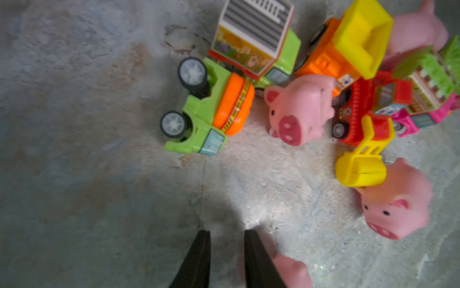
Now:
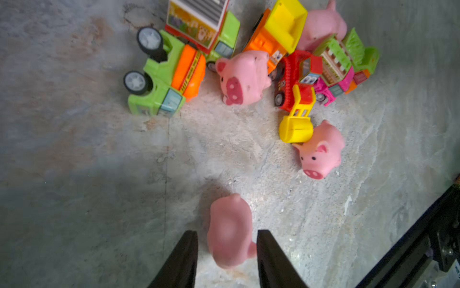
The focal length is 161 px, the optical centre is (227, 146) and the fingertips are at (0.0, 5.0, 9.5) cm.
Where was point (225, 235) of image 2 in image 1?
out of view
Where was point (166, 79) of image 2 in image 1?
[208, 118]
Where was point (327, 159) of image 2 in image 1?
[407, 218]
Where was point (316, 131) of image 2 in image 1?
[391, 175]
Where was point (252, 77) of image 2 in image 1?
[315, 114]
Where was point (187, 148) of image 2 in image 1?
[224, 187]
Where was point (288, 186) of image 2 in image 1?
[343, 237]
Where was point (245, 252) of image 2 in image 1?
out of view
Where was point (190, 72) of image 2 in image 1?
[236, 108]
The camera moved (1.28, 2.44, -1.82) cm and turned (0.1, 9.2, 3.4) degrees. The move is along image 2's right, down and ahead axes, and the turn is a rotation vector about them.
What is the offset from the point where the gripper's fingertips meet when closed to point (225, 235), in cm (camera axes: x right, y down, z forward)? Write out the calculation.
Same point in image 1: out of view, so can't triangulate
Depth: about 10.3 cm
Right of the camera: about -0.1 cm
Down from the camera: about 5.3 cm
From the fingertips = (right, down, depth) - fingertips = (-0.1, 5.3, 10.3) - (0.0, 5.0, 9.5) = (-0.1, 0.3, 0.8) cm
Between the fingers? maybe
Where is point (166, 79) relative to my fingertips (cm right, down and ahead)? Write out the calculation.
Same point in image 1: (208, 118)
Lens distortion: small
Without the rotation = (208, 118) rotated by (-0.1, -9.2, -3.4) degrees = (179, 119)
Disparity in y = 119 - 79 = 40 px
Pixels from centre = 119 - 146 = -27 px
Depth = (focal length * move down - pixels from centre * move ahead) / disparity = (161 * 2.44 - (-27) * (-1.82)) / 40 = (392.84 - 49.14) / 40 = 343.7 / 40 = 8.6 cm
Right of the camera: about -3.2 cm
Down from the camera: about -3.3 cm
From the fingertips = (right, down, depth) - fingertips = (-3.2, -3.3, 8.6) - (0.0, 5.0, 9.5) = (-3.2, -8.3, -0.9) cm
Between the fingers? no
